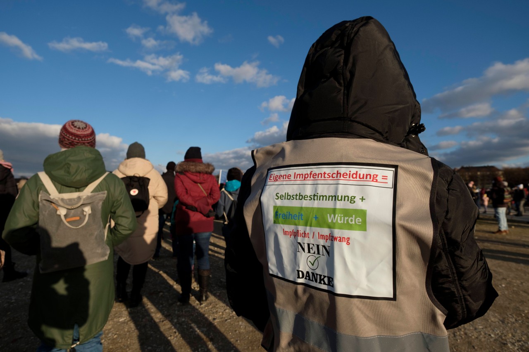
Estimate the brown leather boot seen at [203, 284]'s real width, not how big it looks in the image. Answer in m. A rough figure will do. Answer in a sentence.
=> From the image, the width of the brown leather boot seen at [203, 284] is estimated at 0.1 m.
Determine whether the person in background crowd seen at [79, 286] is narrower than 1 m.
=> yes
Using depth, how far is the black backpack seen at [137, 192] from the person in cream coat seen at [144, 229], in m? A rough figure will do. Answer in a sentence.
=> The estimated distance from the person in cream coat seen at [144, 229] to the black backpack seen at [137, 192] is 0.4 m.
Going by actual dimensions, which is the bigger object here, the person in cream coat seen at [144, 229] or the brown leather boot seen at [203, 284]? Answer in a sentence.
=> Comparing the person in cream coat seen at [144, 229] with the brown leather boot seen at [203, 284] by longest dimension, the larger is the person in cream coat.
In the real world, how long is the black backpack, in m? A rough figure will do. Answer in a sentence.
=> In the real world, the longest dimension of the black backpack is about 0.4 m.
